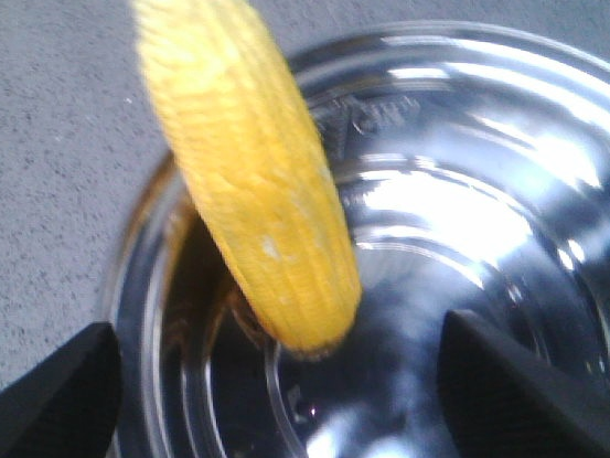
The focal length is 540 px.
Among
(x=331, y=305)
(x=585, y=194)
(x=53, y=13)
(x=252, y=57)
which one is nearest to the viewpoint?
(x=252, y=57)

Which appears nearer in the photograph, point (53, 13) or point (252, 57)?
point (252, 57)

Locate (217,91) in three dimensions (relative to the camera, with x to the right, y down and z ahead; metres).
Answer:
(-0.023, -0.036, 0.139)

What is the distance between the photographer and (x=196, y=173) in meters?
0.155

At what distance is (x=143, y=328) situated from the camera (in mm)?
174

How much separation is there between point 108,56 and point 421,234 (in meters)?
0.239

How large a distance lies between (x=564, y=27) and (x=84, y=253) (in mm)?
338

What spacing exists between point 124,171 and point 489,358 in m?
0.278

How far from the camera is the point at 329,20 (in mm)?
373

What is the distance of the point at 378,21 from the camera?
372 mm

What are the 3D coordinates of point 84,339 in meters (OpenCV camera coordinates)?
(-0.042, 0.021, 0.103)

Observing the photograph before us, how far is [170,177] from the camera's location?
0.182m

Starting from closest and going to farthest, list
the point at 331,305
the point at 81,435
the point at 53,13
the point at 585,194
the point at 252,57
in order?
the point at 81,435
the point at 252,57
the point at 331,305
the point at 585,194
the point at 53,13

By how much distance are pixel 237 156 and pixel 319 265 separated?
0.041 m

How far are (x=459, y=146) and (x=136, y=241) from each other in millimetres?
139

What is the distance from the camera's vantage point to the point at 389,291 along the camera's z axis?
273mm

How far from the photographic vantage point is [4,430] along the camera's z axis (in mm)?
74

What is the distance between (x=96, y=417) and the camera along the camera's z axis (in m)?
0.099

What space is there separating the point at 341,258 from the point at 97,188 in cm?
20.8

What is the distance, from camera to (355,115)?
8.64 inches

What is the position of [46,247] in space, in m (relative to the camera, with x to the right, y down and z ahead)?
(-0.149, 0.011, 0.309)

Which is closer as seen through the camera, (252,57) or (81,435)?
(81,435)

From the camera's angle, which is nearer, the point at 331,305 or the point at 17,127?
the point at 331,305
